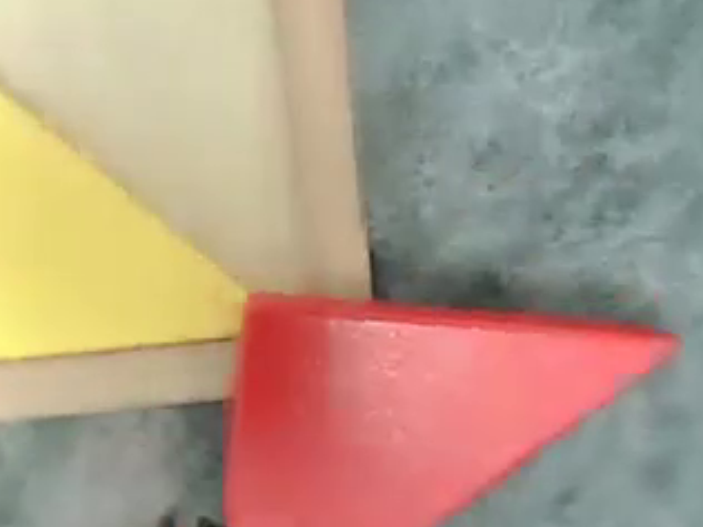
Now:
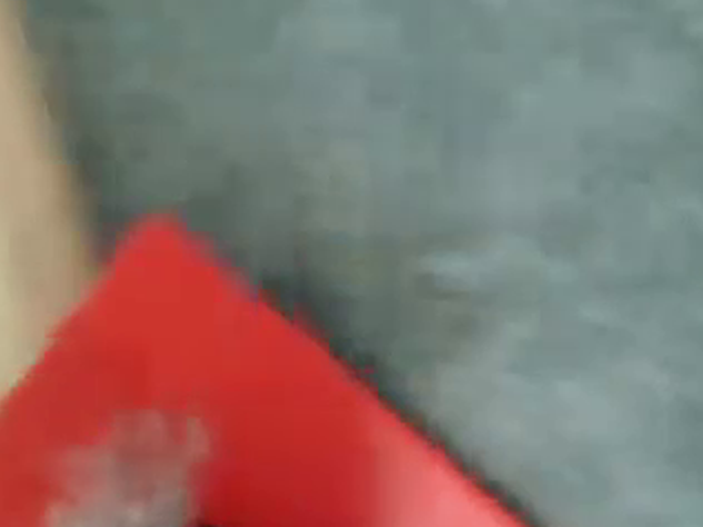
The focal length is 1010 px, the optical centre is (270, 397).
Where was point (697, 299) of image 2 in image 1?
out of view
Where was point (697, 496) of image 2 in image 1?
out of view
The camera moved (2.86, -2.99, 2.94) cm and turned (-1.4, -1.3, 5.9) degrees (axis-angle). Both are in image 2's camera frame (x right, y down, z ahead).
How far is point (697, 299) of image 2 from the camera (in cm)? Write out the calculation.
In image 1: out of view, so can't triangulate
Depth by eye ~ 11.9 cm
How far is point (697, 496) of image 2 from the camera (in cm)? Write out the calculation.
In image 1: out of view, so can't triangulate
Depth by eye ~ 12.4 cm
